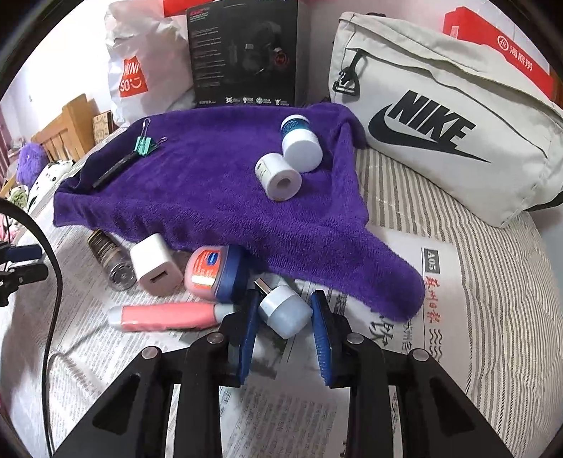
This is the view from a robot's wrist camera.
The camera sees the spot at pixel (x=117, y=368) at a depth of 3in.
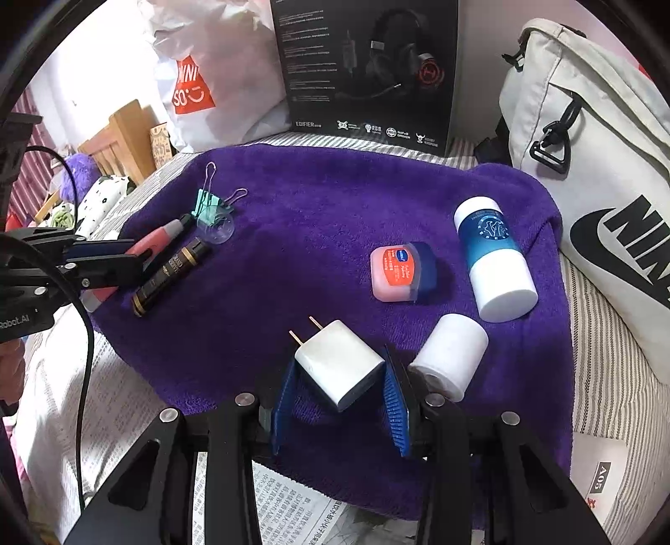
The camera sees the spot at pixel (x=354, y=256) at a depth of 7in.
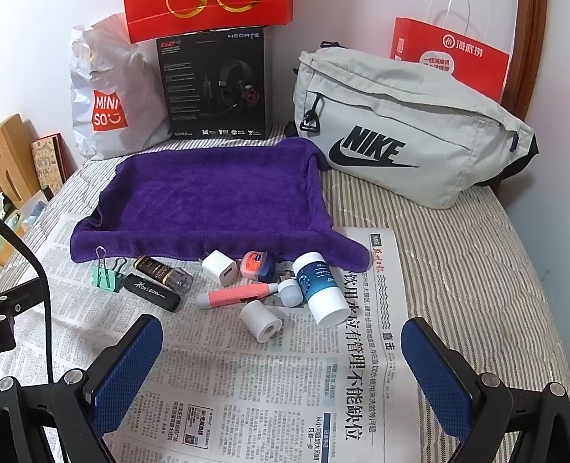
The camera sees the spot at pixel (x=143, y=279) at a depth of 12in.
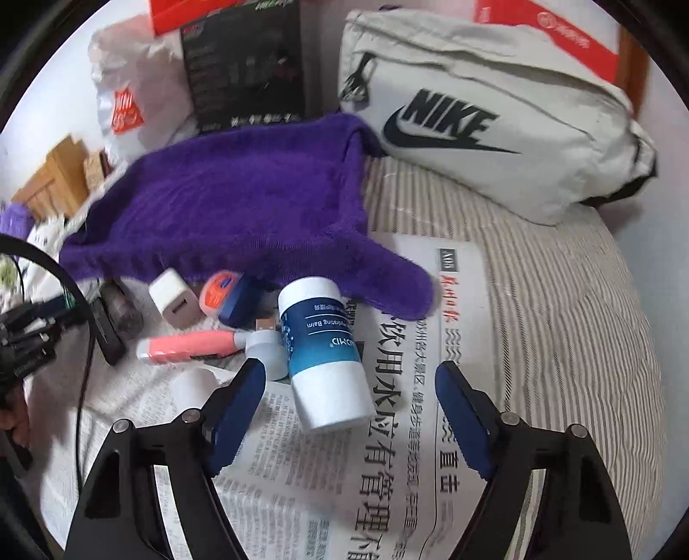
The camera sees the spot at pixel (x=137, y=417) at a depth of 5in.
